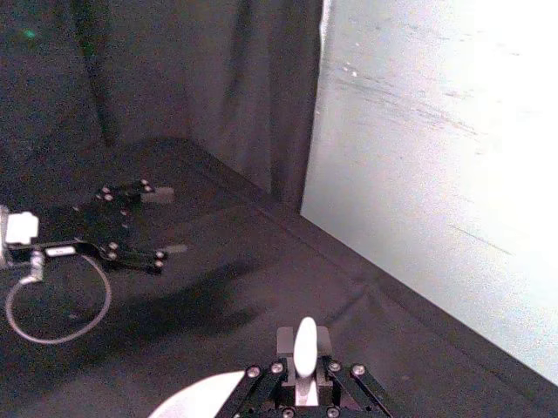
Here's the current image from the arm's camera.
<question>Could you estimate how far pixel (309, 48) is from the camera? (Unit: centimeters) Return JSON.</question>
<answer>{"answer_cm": 77.1}</answer>
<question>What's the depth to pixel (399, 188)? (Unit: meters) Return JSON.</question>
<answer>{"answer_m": 0.771}</answer>
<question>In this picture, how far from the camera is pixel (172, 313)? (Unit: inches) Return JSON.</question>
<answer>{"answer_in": 15.7}</answer>
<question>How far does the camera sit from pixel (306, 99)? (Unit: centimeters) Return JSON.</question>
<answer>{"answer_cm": 82.3}</answer>
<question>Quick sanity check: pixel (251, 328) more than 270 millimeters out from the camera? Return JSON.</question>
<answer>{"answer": true}</answer>
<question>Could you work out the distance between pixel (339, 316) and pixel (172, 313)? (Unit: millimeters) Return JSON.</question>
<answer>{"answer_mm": 200}</answer>
